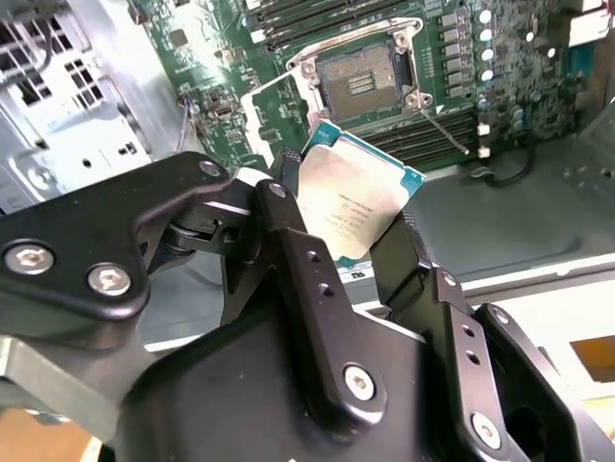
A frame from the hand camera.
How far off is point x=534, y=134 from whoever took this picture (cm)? 31.4 centimetres.
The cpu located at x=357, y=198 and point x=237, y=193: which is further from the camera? The cpu located at x=357, y=198.
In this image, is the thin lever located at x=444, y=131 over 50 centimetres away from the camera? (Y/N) N.
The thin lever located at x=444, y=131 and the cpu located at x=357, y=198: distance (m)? 0.205 metres.
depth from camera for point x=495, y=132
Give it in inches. 12.2 inches.
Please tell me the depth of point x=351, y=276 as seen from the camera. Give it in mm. 264 millimetres.
